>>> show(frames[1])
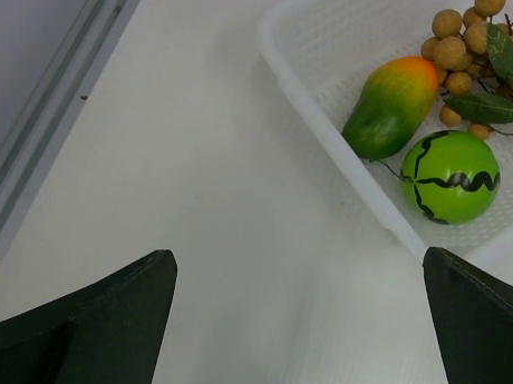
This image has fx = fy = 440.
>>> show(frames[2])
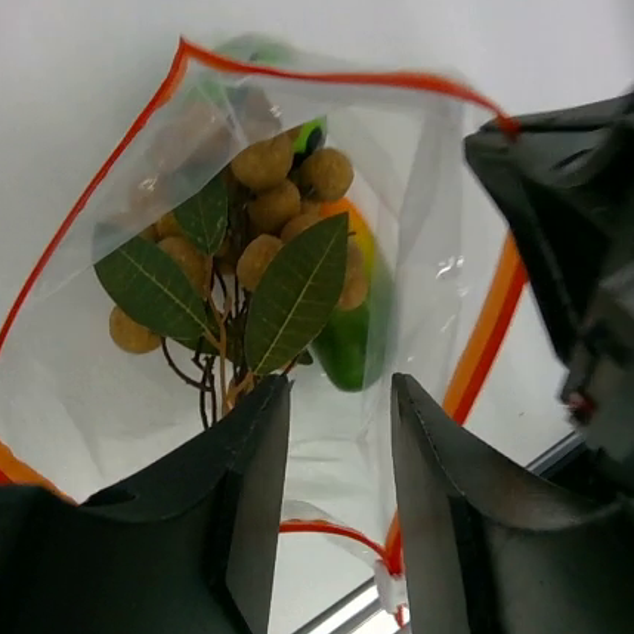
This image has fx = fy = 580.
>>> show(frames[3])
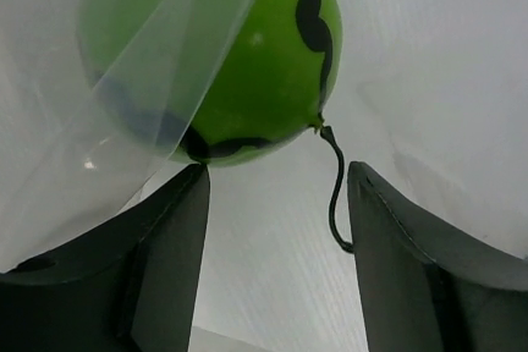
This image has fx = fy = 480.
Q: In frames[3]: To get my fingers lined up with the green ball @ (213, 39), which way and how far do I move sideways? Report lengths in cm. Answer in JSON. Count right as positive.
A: {"right_cm": -1.9}
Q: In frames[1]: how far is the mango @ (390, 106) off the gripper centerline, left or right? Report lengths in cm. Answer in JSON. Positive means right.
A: {"right_cm": 8.2}
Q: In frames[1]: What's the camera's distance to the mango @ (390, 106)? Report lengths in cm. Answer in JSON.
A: {"answer_cm": 38.8}
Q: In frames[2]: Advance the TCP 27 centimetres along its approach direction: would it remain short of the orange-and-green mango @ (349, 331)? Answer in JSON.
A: {"answer": false}
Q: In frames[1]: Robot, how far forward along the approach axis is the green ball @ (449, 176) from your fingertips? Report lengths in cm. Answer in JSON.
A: {"answer_cm": 16.3}
